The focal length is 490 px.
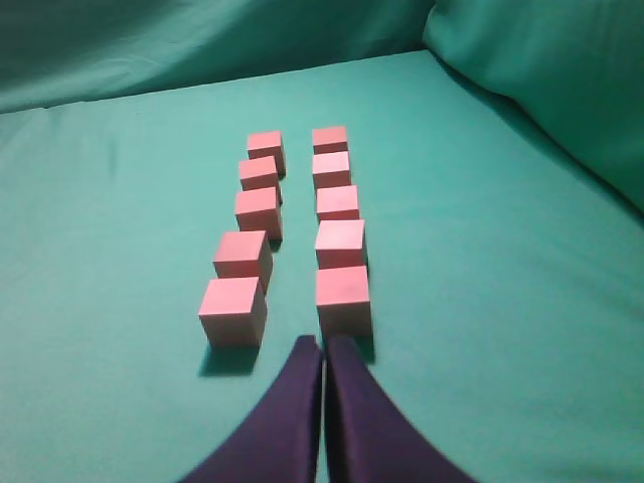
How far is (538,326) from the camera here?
0.277 metres

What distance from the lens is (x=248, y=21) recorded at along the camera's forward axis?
2.252 ft

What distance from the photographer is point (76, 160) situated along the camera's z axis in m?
0.518

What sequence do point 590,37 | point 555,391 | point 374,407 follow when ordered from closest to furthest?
point 374,407, point 555,391, point 590,37

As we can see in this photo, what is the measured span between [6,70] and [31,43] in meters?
0.052

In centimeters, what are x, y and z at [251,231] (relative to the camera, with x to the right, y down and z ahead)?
(-5.0, 0.6, 33.6)

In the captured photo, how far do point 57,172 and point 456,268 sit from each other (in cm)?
40.5

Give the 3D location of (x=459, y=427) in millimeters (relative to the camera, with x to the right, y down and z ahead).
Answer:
(64, 96, 235)

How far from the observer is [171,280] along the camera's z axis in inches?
13.47

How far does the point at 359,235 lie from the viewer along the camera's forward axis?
1.046 ft

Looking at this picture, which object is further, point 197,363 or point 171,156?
point 171,156

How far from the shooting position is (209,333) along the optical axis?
284 mm

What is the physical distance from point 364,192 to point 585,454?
24.2 cm

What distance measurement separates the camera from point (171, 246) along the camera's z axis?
14.73 inches

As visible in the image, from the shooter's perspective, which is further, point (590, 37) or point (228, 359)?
point (590, 37)

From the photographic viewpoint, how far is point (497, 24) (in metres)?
0.506

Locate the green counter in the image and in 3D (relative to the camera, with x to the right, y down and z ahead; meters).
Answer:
[122,333], at (-0.125, 0.069, 0.308)

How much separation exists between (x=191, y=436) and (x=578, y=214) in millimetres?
287
